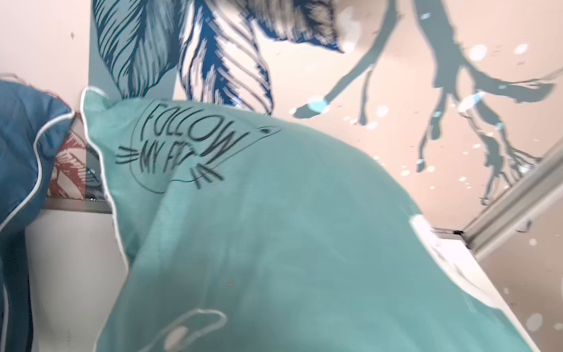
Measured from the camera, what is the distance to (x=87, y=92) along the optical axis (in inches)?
12.88

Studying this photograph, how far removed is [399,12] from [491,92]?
7.28 inches

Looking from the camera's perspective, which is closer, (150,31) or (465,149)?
(150,31)

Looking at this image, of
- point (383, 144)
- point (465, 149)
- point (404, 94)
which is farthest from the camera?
point (465, 149)

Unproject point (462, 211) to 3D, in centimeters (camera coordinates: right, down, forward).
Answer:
(30.5, 6.1, 63.8)

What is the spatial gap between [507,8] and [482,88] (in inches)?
3.56

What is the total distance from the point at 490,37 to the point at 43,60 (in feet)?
1.539

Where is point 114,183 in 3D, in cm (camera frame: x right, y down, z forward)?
(-13.4, 0.6, 25.7)

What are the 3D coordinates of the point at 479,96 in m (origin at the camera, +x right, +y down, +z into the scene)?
(0.245, -0.091, 0.483)

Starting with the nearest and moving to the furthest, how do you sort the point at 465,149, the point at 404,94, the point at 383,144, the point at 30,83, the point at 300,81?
the point at 30,83
the point at 300,81
the point at 404,94
the point at 383,144
the point at 465,149

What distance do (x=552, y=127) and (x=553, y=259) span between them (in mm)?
191

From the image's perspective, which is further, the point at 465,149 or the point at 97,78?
the point at 465,149

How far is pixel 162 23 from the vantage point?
1.034 ft

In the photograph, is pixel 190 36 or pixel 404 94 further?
pixel 404 94

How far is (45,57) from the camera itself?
297 millimetres

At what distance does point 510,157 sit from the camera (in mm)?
573

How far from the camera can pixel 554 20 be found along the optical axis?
0.437 meters

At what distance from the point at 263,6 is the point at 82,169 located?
25.9cm

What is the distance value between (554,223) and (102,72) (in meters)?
0.670

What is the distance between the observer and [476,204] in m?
0.632

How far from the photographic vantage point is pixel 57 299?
0.272 m

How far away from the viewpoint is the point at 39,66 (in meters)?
0.299

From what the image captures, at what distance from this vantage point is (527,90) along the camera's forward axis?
0.494 m
